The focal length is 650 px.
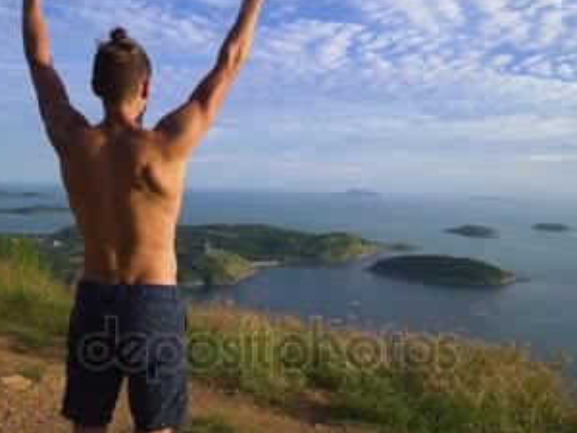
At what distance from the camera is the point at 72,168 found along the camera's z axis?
205cm

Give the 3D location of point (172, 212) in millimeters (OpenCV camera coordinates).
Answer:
(-377, -11, 2096)

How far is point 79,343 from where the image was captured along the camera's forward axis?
2036mm

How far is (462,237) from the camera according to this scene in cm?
4117

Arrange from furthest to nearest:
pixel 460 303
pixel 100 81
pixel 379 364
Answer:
pixel 460 303
pixel 379 364
pixel 100 81

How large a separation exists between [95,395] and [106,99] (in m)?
0.94

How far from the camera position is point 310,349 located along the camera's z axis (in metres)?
5.85

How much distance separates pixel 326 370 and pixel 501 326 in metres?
8.80

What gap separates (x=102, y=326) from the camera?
79.7 inches

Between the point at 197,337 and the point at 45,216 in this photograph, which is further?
the point at 45,216

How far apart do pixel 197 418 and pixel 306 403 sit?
1321mm

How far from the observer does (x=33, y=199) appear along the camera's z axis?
31.5 metres

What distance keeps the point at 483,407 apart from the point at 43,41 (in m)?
3.97

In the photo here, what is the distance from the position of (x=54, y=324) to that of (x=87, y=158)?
4744mm

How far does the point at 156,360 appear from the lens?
6.64 ft

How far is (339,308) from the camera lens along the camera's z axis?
1378cm

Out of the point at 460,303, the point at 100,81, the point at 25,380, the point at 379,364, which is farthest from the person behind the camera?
the point at 460,303

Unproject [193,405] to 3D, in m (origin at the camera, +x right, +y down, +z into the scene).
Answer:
(-0.66, 1.30, 4.43)

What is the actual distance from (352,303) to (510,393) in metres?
9.85

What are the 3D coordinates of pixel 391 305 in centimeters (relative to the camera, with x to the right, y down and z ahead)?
(241, 209, 1536)

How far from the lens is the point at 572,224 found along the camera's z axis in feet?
180

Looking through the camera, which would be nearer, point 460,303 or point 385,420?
point 385,420

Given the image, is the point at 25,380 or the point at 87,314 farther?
the point at 25,380
